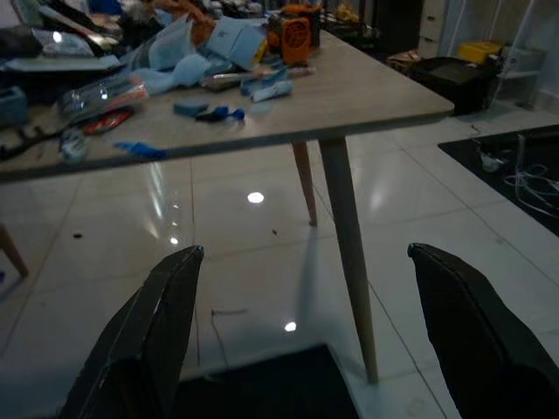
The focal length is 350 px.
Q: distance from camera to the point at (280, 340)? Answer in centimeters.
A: The point at (280, 340) sits about 97.3 cm away.
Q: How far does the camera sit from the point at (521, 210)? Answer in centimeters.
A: Around 136.4 cm.
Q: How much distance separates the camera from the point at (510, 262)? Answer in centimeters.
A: Estimated at 116.7 cm.
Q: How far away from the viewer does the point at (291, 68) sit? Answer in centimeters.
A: About 67.0 cm from the camera.
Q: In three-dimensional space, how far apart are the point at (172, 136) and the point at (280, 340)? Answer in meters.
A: approx 0.700 m
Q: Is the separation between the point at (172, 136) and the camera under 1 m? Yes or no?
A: Yes.
